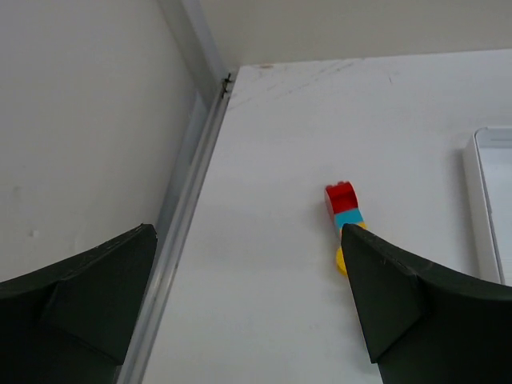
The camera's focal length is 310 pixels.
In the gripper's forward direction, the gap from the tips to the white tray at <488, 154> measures 232 mm.
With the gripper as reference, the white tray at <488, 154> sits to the right.
